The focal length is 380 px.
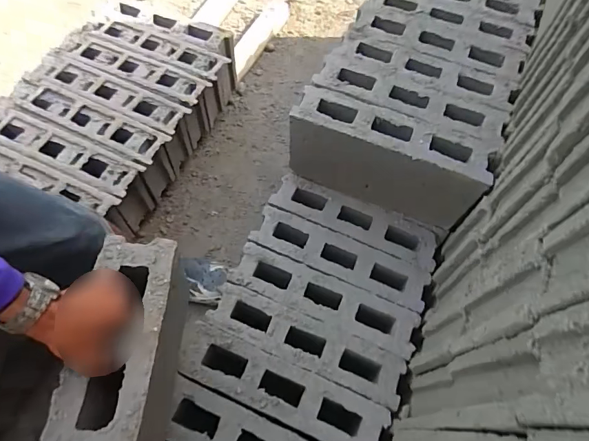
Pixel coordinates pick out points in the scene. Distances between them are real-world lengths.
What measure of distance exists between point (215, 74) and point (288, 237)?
1.647ft

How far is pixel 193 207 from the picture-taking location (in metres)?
1.132

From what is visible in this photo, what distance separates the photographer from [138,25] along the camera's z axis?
1108 mm

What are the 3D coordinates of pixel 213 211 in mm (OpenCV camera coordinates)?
(-238, -27, 1135)

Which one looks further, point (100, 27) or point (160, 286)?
point (100, 27)

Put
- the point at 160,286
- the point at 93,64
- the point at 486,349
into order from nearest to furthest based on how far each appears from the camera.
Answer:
1. the point at 486,349
2. the point at 160,286
3. the point at 93,64

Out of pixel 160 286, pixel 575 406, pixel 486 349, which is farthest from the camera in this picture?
pixel 160 286

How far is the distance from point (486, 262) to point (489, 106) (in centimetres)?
37.5

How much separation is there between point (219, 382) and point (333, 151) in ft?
1.633

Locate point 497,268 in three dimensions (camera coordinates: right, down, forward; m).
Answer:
(0.302, 0.071, 0.573)

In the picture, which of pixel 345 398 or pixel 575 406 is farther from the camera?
pixel 345 398

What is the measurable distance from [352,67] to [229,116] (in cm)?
59.0

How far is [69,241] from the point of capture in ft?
1.697

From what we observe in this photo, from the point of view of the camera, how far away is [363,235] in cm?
87.6

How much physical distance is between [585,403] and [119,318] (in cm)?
44.1

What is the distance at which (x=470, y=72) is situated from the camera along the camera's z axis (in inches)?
33.78

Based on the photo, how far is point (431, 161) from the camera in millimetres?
716

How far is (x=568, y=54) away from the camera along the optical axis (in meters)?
0.554

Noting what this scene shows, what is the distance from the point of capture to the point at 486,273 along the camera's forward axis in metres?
0.599

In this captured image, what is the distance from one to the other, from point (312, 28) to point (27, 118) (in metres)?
1.110

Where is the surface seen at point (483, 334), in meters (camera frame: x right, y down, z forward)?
(0.224, 0.135, 0.455)

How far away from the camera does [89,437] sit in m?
0.415
